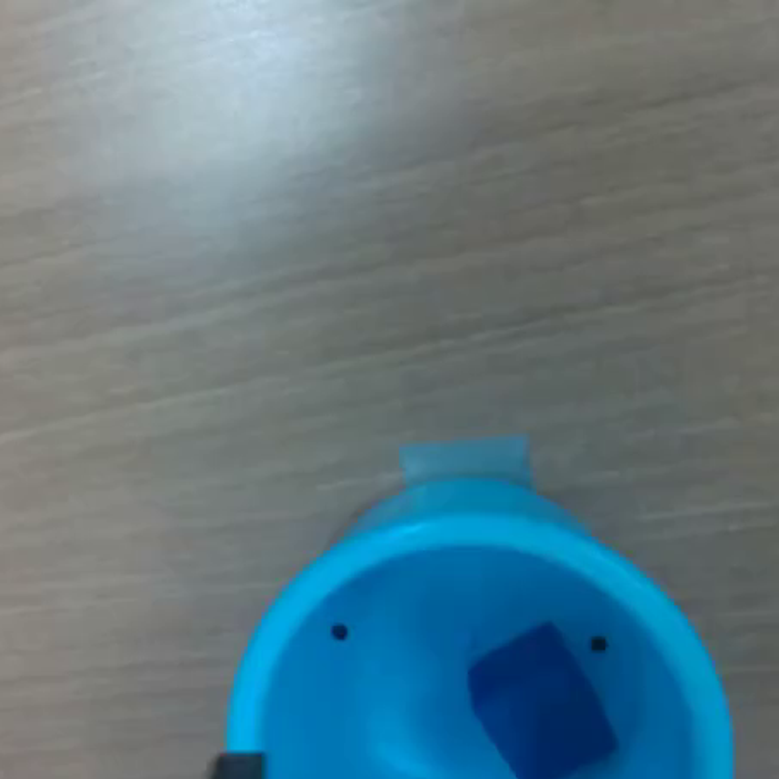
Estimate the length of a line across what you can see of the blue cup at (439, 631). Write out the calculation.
Physical span ≈ 8.6 cm
Edge pixels: (255, 631), (693, 631)
Apparent span = 693 - 255 = 438 px
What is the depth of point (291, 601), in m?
0.213
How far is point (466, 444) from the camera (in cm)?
27.5
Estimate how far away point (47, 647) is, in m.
0.297
